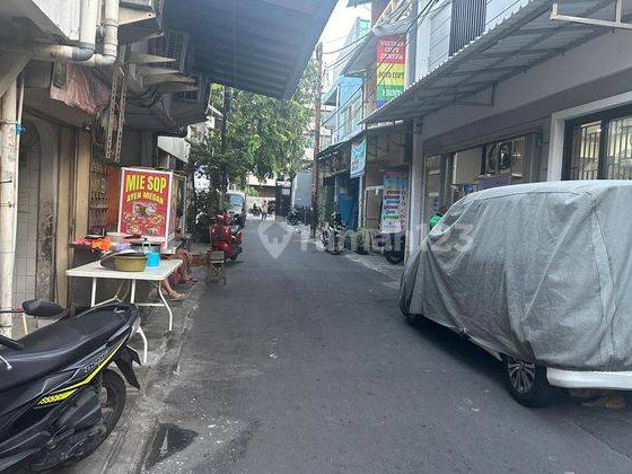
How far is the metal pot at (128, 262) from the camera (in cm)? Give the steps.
Edge pixels: (113, 262), (146, 262)
Physical size: about 33.5 cm
Apparent size = 146 - 113 = 33 px
Focal length: about 570 px
Distance = focal length * physical size / apparent size = 570 * 33.5 / 33 = 578.6 cm
